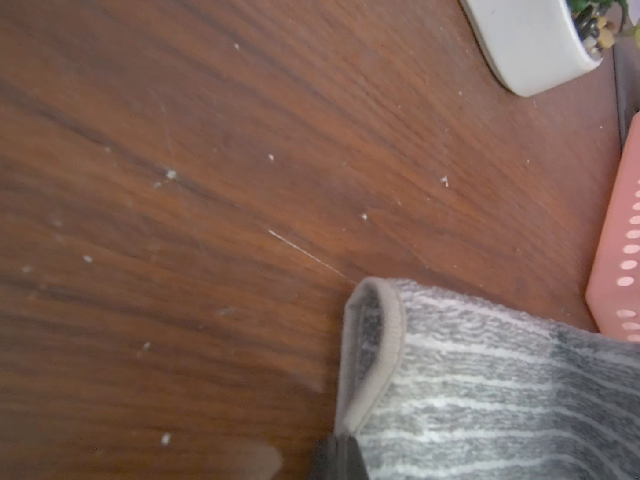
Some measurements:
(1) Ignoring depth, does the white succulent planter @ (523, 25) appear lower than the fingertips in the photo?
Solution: No.
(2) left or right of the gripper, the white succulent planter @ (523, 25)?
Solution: Right.
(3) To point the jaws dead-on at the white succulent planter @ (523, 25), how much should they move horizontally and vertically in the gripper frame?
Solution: Right by 9.4 centimetres, up by 12.5 centimetres.
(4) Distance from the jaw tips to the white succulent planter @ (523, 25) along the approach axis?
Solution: 12.1 centimetres.
